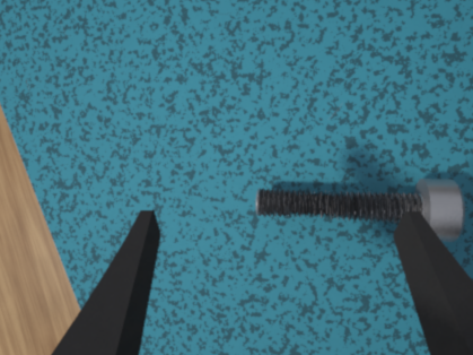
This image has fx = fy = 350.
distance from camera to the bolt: 16.1 centimeters
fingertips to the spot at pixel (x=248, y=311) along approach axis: 2.6 centimeters
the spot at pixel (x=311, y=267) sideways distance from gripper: right by 2.8 centimeters
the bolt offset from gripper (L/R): right by 7.6 centimeters
